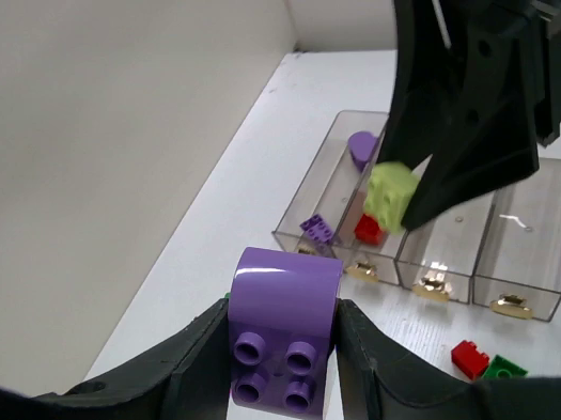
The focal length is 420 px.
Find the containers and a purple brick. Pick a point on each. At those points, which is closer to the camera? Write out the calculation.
Containers: at (538, 230), depth ≈ 48.1 cm
Purple brick: at (282, 331), depth ≈ 12.3 cm
Comparison: 12.3 < 48.1
Closer to the camera: purple brick
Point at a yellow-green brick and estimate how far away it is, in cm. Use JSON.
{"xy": [391, 197], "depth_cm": 23.4}
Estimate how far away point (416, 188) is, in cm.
22.9
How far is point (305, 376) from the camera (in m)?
0.128
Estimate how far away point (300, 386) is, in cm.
12.8
